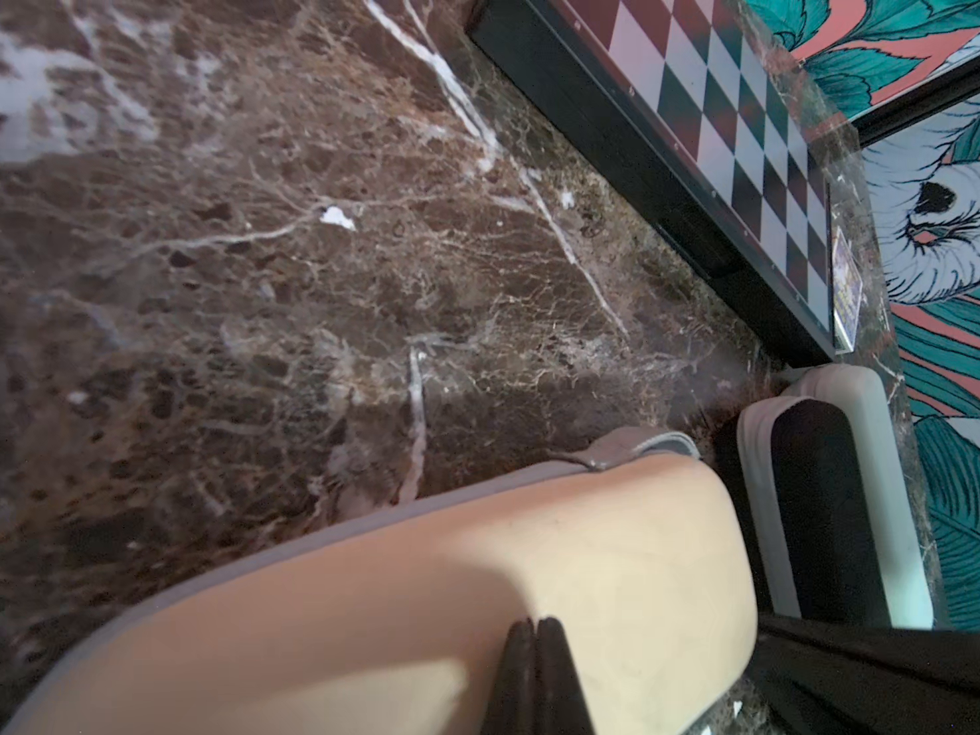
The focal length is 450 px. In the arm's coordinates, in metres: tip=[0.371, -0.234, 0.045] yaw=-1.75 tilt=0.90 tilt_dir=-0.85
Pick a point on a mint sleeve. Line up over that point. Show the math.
Mint sleeve: pixel (879, 483)
Spot straight below the gripper: (433, 597)
Gap right in the picture ~ 0.258 m
Gap up in the picture ~ 0.027 m
Picture right, in the arm's axes = (cos(yaw), sin(yaw)) = (cos(-1.75), sin(-1.75)) = (-0.178, -0.984)
Picture up, in the arm's axes = (-sin(yaw), cos(yaw)) = (0.984, -0.178)
Move = gap right * picture right + gap up * picture up = 0.258 * (-0.178, -0.984) + 0.027 * (0.984, -0.178) = (-0.019, -0.259) m
New position = tip + move = (0.371, -0.234) + (-0.019, -0.259) = (0.352, -0.493) m
Distance to move = sqrt((-0.019)**2 + (-0.259)**2) = 0.260 m
Already lined up (within 0.02 m)? 0.260 >= 0.02, so no
